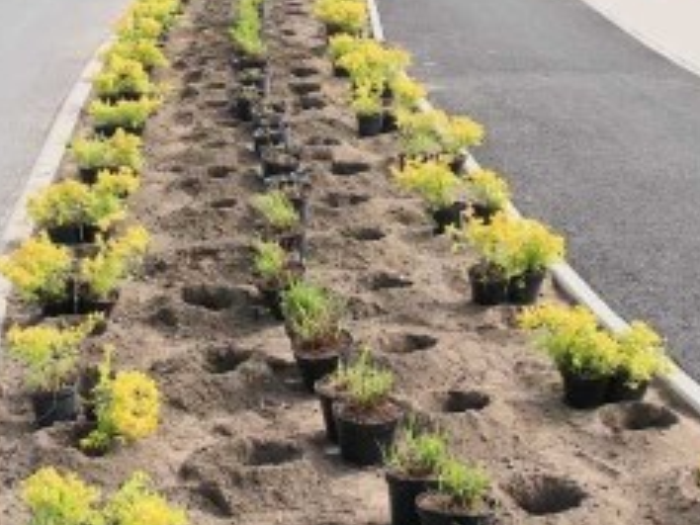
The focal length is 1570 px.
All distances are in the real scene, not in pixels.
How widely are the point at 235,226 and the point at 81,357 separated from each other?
1931 mm

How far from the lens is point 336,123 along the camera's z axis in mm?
10310

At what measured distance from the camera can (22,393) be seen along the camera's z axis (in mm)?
6064

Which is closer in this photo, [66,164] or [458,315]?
[458,315]

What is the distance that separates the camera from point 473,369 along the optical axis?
20.3ft

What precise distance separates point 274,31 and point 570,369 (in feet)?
28.7

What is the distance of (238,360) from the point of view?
246 inches

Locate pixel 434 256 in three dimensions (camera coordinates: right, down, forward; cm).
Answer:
(41, -3, 768)

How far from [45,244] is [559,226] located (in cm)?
316

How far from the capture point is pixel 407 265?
294 inches

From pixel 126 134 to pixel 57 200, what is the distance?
145 centimetres

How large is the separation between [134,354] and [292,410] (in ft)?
2.83

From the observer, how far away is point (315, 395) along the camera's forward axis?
5.87m

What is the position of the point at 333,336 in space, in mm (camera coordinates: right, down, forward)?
(-64, 284, 6066)

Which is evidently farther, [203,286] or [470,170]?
[470,170]

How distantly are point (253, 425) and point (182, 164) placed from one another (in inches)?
151

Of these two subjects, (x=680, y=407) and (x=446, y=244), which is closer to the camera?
(x=680, y=407)

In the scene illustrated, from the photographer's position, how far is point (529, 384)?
20.1ft

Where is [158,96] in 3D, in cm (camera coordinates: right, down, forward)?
(-132, -114, 1076)

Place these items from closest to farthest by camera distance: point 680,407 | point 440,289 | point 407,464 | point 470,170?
1. point 407,464
2. point 680,407
3. point 440,289
4. point 470,170

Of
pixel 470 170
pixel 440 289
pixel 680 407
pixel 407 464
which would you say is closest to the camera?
pixel 407 464

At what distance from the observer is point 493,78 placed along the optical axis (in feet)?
43.0

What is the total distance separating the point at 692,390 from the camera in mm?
6186
